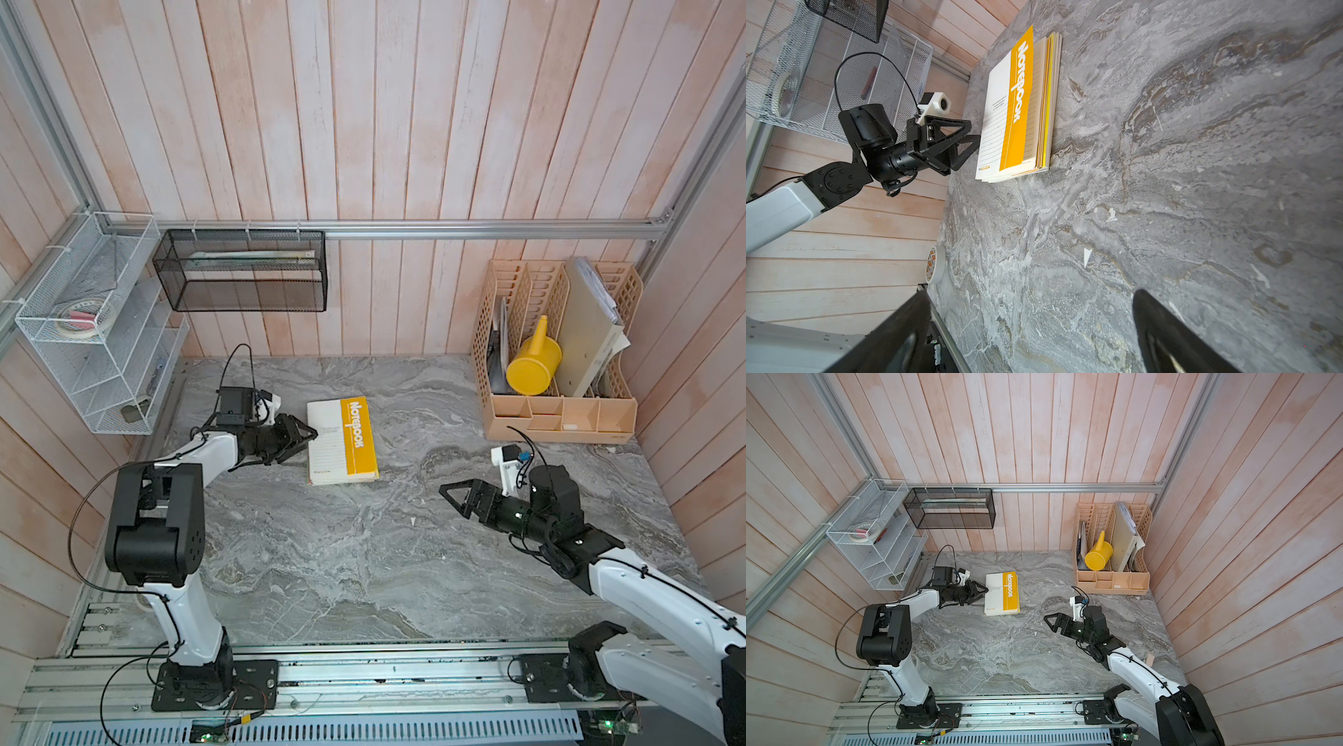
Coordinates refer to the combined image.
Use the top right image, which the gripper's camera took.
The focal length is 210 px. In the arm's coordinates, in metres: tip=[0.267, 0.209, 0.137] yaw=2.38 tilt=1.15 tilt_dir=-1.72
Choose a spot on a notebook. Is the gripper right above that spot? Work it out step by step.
Notebook: pixel (1011, 109)
Going straight down, the gripper lands at: (1157, 291)
Error right in the image ≈ -0.164 m
Error up in the image ≈ 0.250 m
Image right, in the arm's axes = (cos(yaw), sin(yaw)) = (cos(2.38), sin(2.38)) = (-0.724, 0.690)
Image up, in the arm's axes = (-sin(yaw), cos(yaw)) = (-0.690, -0.724)
Move = error right × image right + error up × image up = -0.164 × (-0.724, 0.690) + 0.250 × (-0.690, -0.724) = (-0.054, -0.294) m
Goal = tip + move = (0.267, 0.209) + (-0.054, -0.294) = (0.213, -0.085) m
Distance to move = √((-0.054)² + (-0.294)²) = 0.299 m
Lined up (within 0.02 m)? 0.299 ≥ 0.02, so no
